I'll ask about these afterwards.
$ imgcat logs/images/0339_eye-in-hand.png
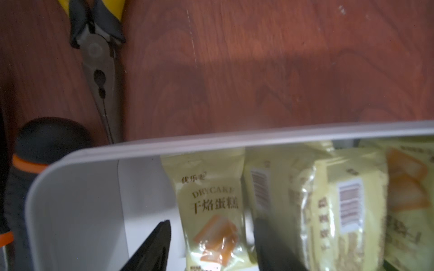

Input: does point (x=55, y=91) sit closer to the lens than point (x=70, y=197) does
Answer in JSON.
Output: {"result": false}
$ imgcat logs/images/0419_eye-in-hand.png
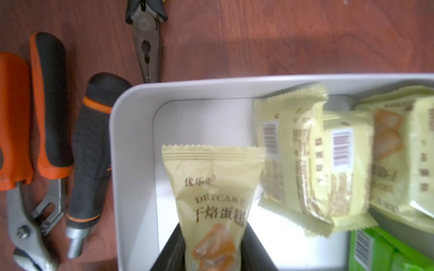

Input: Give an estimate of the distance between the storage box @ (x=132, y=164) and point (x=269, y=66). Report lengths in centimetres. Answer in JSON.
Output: {"result_cm": 13.1}
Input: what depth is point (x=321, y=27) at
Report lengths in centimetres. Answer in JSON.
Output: {"result_cm": 12.9}
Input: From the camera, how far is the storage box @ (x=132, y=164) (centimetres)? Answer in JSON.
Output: {"result_cm": 10.1}
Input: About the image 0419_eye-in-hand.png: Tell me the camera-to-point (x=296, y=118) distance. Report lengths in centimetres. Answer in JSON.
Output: {"result_cm": 9.6}
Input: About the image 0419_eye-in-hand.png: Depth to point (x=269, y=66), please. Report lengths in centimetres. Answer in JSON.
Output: {"result_cm": 13.2}
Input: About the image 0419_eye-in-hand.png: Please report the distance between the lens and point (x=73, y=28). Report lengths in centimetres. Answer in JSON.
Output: {"result_cm": 13.6}
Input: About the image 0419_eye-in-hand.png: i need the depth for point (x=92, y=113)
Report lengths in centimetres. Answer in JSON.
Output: {"result_cm": 10.8}
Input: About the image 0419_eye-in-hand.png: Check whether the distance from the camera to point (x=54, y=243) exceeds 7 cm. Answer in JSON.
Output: {"result": true}
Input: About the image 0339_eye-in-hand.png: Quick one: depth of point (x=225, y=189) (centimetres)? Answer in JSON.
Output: {"result_cm": 9.8}
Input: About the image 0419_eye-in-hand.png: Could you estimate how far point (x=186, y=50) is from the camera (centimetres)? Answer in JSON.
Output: {"result_cm": 13.4}
